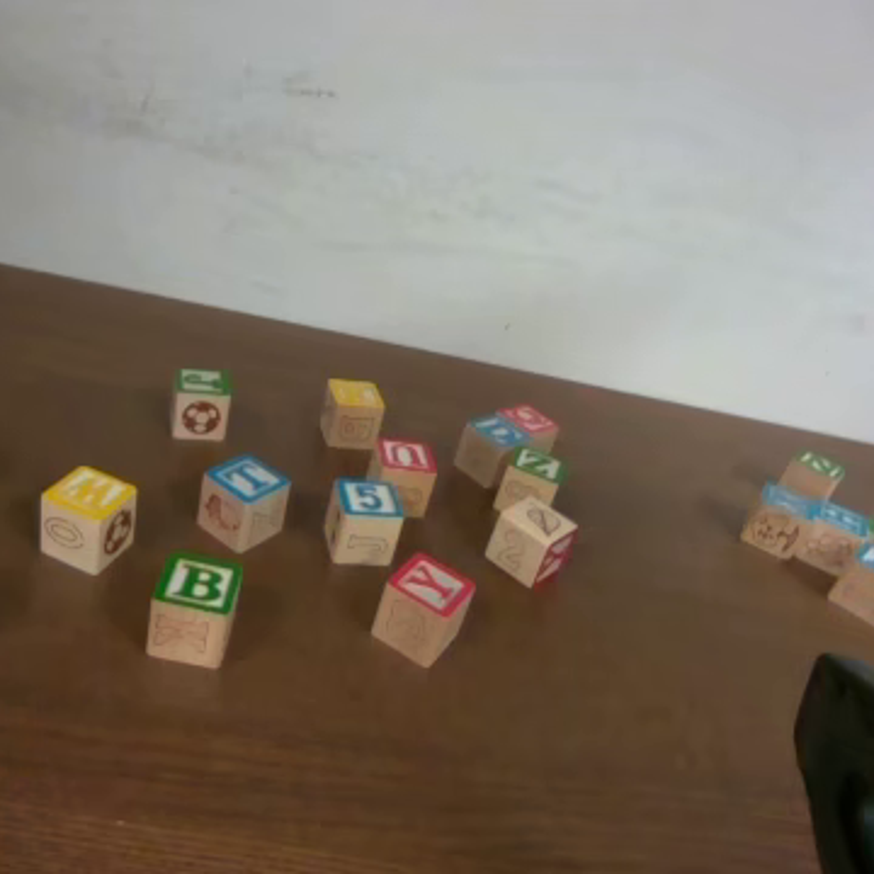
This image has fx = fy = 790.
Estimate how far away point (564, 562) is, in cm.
42.8
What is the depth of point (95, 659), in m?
0.30
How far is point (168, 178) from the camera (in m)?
0.57
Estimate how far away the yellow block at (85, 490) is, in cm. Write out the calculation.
True span ≈ 3.0 cm
Edge pixels: (60, 480), (121, 504)
Span in pixels = √((121 − 60)² + (504 − 480)²) = 66 px
Distance from the camera = focal length × true span ÷ span in pixels = 790 × 3.0 ÷ 66 = 35.9 cm
